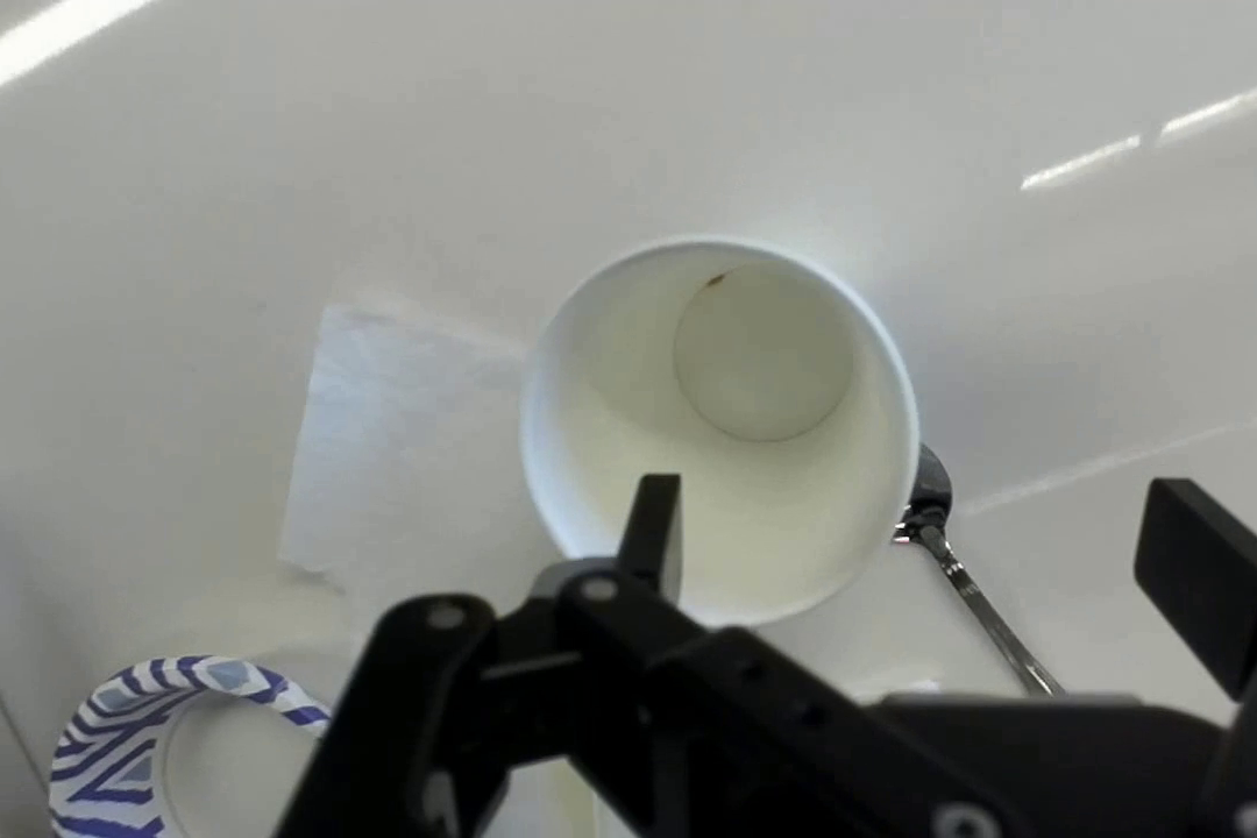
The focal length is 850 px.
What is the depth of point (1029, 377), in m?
0.285
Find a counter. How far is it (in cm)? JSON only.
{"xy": [1078, 314], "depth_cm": 27.8}
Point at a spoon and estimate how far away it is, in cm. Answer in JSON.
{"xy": [980, 593], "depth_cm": 30.4}
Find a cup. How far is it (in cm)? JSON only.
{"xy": [724, 447], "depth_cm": 30.2}
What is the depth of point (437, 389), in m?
0.314
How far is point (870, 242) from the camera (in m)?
0.281
